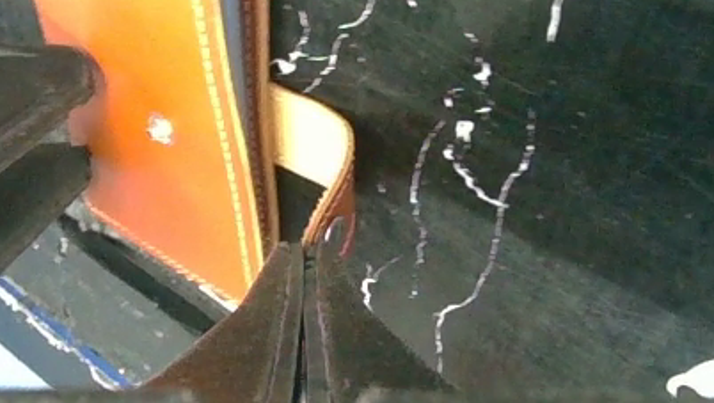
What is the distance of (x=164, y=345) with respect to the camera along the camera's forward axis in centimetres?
29.2

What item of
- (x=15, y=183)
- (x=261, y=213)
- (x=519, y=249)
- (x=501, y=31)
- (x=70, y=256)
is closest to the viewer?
(x=501, y=31)

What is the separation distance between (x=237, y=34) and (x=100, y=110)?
0.188 feet

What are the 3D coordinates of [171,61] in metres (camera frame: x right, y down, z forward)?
(-0.040, -0.030, 0.162)

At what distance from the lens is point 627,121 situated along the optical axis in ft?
0.438

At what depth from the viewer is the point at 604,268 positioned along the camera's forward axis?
6.00 inches

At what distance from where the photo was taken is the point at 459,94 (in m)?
0.150

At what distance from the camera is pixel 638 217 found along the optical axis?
5.60 inches

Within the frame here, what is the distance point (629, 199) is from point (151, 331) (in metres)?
0.202

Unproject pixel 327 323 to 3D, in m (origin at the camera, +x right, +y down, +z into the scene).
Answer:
(-0.004, 0.016, 0.100)

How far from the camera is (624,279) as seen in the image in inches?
5.96

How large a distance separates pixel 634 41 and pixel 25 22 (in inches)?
6.99

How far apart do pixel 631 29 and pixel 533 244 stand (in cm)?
5.1

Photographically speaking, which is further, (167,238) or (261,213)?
(167,238)

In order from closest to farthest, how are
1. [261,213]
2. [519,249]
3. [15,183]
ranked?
[519,249]
[261,213]
[15,183]

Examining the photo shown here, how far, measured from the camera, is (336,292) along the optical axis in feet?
0.369

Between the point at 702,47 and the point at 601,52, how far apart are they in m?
0.016

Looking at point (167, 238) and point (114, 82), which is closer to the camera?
point (114, 82)

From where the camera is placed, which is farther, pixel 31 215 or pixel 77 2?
pixel 31 215

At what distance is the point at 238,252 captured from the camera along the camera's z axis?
0.188m

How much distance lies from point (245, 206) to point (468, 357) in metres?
0.065

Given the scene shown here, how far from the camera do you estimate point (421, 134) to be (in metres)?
0.161

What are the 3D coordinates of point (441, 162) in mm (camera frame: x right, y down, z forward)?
(17, -8, 162)
